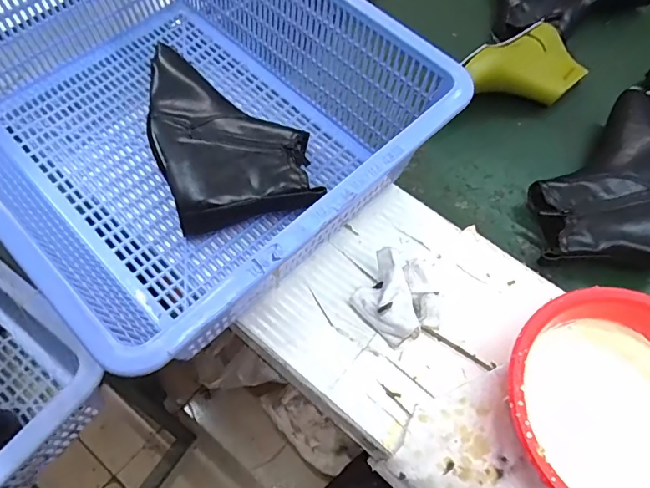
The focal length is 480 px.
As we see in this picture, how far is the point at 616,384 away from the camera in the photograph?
0.435 meters

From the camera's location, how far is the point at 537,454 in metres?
0.356

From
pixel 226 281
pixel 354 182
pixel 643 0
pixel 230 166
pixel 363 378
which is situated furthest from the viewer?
pixel 643 0

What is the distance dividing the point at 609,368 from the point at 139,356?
396mm

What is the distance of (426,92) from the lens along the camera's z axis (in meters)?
0.452

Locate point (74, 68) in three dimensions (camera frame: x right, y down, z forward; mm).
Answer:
(-313, -219, 605)

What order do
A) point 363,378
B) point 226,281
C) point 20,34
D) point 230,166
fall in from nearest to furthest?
point 226,281, point 363,378, point 230,166, point 20,34

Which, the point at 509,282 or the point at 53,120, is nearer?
the point at 509,282

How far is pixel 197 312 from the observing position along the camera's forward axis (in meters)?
0.322

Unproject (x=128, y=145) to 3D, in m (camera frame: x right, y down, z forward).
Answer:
(-0.229, -0.114, 0.563)

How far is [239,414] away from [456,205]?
790mm

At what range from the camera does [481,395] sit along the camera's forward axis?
1.426 feet

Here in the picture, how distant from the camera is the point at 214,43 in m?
0.635

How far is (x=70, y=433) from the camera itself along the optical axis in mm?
458

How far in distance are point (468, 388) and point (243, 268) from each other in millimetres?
245

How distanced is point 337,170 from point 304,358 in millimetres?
216

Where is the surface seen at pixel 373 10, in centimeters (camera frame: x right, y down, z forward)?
(4.6, -22.2, 45.9)

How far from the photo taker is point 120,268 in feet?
1.591

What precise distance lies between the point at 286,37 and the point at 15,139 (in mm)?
332

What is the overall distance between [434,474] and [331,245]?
0.774ft

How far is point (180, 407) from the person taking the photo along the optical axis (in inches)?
44.84

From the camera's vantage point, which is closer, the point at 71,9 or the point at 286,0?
the point at 286,0
